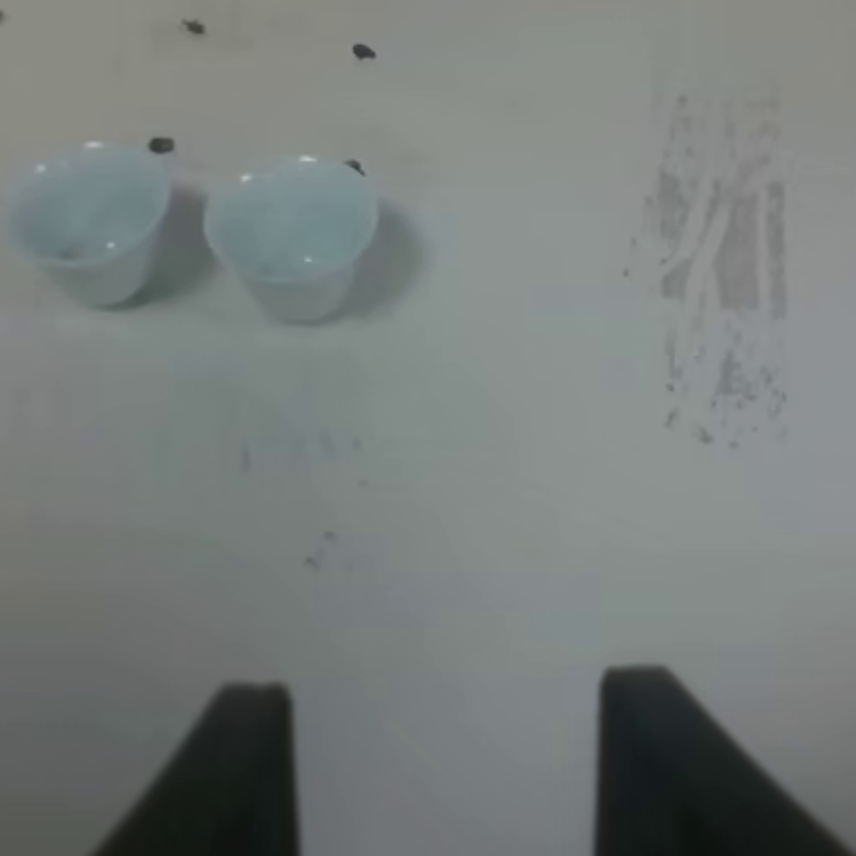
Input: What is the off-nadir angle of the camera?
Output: about 36 degrees
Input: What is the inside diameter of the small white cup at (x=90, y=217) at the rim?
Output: about 46 millimeters
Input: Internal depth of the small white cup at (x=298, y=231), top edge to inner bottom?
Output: about 31 millimeters
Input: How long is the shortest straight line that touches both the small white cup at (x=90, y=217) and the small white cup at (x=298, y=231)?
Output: about 14 millimeters
